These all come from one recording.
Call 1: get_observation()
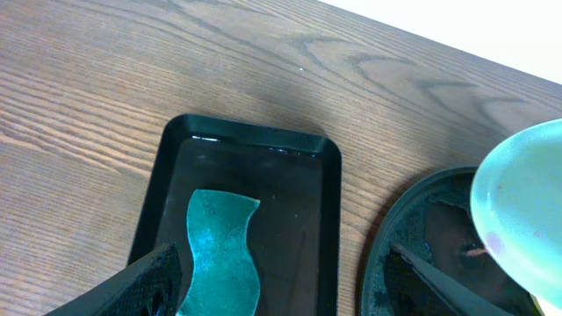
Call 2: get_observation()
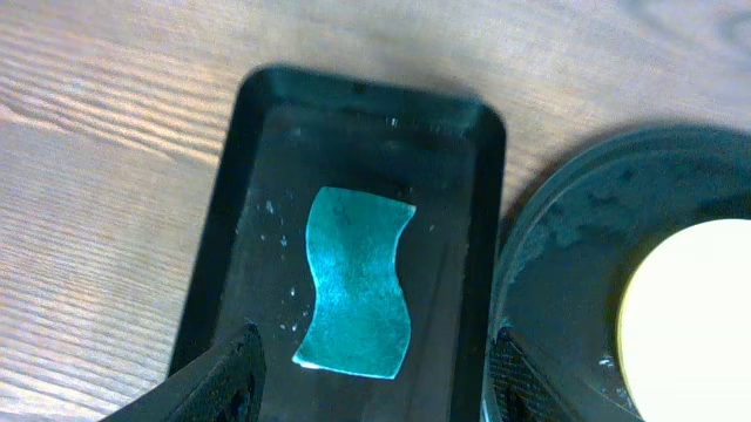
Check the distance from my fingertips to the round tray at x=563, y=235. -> Roughly 24.1 cm.
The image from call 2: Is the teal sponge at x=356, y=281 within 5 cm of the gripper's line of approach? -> no
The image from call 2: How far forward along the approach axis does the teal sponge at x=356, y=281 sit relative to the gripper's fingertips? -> 12.6 cm ahead.
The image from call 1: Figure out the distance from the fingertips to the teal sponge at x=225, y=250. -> About 18.4 cm from the teal sponge at x=225, y=250.
